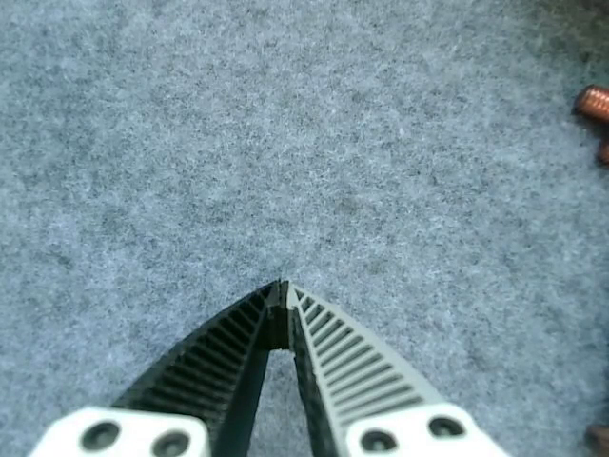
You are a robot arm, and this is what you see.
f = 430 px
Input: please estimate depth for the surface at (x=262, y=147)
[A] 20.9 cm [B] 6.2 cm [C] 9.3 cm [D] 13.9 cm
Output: D
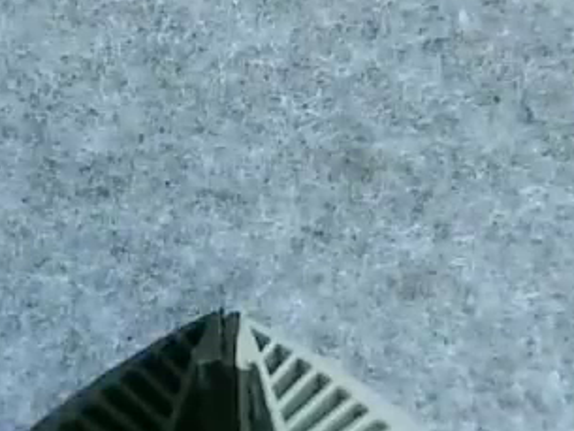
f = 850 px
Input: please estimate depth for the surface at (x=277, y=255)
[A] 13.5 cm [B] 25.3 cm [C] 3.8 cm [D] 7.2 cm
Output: A
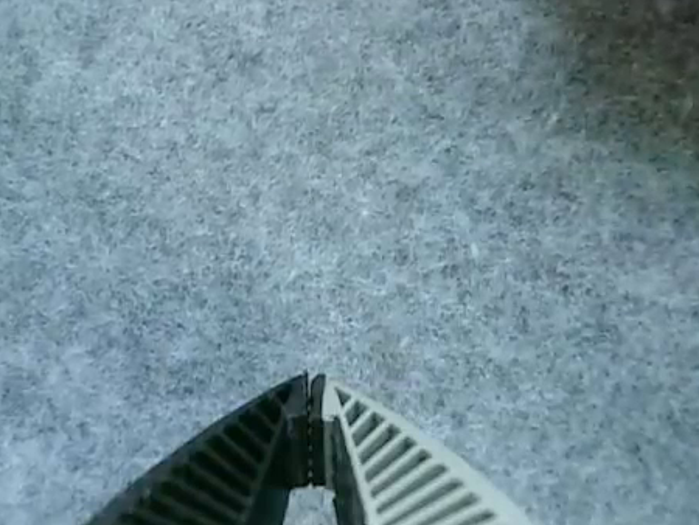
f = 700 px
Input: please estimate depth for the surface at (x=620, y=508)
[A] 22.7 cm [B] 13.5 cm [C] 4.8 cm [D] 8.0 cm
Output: B
